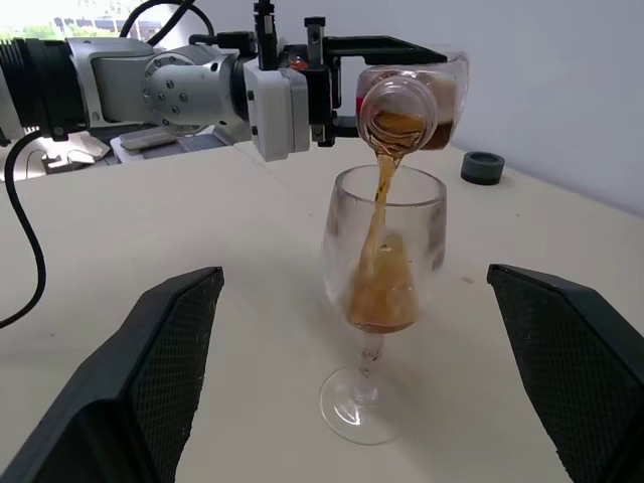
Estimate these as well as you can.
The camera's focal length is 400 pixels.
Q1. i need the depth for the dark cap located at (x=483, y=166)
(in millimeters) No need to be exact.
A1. approx. 620 millimeters

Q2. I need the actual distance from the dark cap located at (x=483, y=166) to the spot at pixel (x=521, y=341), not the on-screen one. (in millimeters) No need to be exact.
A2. approx. 593 millimeters

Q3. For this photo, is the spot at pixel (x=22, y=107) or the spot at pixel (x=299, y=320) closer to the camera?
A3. the spot at pixel (x=22, y=107)

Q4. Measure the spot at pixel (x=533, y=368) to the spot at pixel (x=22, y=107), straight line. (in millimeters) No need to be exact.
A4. approx. 311 millimeters

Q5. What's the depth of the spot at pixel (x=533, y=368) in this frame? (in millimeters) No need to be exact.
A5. approx. 83 millimeters

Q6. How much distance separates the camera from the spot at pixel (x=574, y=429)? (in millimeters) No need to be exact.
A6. approx. 70 millimeters

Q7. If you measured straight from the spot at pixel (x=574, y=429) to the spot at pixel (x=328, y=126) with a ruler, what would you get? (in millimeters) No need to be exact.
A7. approx. 211 millimeters

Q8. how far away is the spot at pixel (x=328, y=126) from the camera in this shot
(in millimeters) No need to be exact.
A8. approx. 249 millimeters

